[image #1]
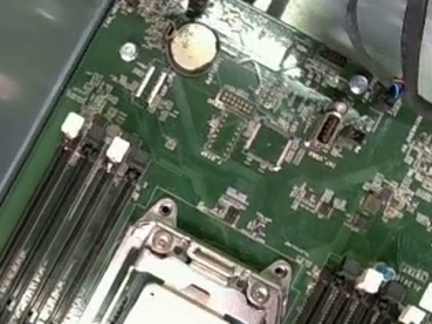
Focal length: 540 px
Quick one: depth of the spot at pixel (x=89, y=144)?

21.5 cm

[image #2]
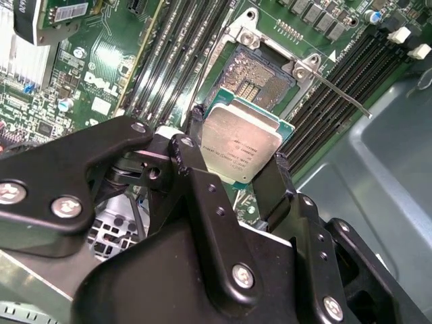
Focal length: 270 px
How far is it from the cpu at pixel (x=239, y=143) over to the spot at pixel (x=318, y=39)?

10.3 cm

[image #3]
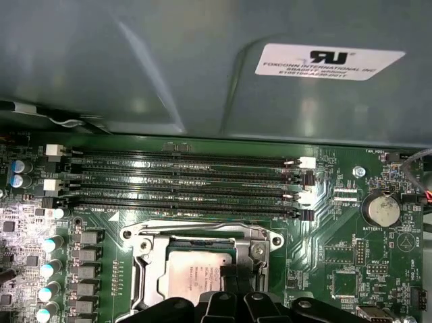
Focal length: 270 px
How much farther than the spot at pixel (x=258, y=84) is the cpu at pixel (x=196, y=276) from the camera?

8.1 cm

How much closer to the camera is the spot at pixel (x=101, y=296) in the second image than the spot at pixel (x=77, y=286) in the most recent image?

11.4 cm

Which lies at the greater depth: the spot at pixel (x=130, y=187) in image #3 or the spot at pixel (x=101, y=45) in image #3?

the spot at pixel (x=130, y=187) in image #3

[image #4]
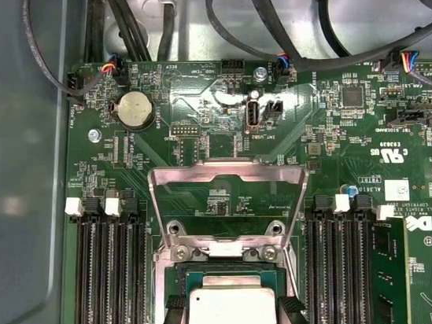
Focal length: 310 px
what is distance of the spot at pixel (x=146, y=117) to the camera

17.2 cm

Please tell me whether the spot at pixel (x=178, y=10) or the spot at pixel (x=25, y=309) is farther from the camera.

the spot at pixel (x=178, y=10)

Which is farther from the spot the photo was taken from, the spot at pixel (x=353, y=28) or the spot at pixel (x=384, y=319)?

the spot at pixel (x=353, y=28)

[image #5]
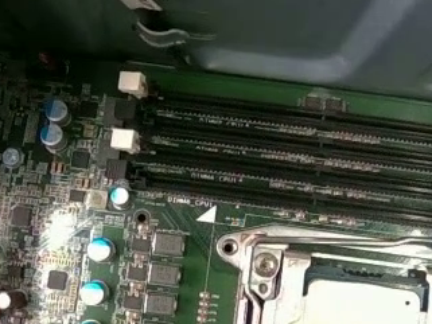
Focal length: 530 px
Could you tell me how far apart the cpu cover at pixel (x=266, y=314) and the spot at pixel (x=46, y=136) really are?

9.8 cm

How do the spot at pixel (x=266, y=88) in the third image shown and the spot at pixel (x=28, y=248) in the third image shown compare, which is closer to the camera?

the spot at pixel (x=266, y=88) in the third image shown

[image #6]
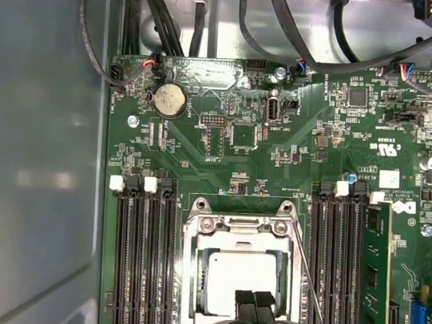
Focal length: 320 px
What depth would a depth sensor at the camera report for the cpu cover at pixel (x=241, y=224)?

19.7 cm

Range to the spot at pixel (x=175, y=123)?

20.8 cm

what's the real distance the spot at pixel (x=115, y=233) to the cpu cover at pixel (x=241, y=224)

8.1 cm

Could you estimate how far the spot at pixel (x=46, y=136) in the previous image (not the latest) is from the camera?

18.4 cm

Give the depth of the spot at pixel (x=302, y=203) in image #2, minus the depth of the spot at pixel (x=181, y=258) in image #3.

-4.2 cm

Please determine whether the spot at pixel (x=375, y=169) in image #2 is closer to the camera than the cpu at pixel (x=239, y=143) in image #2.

no

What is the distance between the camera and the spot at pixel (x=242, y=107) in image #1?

23.9 cm

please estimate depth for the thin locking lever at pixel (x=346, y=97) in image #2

19.9 cm

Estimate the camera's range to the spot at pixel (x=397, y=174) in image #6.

20.0 cm

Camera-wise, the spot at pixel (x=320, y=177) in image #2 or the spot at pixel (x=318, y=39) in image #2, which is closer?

the spot at pixel (x=318, y=39) in image #2

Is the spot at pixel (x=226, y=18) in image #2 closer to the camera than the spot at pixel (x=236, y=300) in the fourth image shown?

no

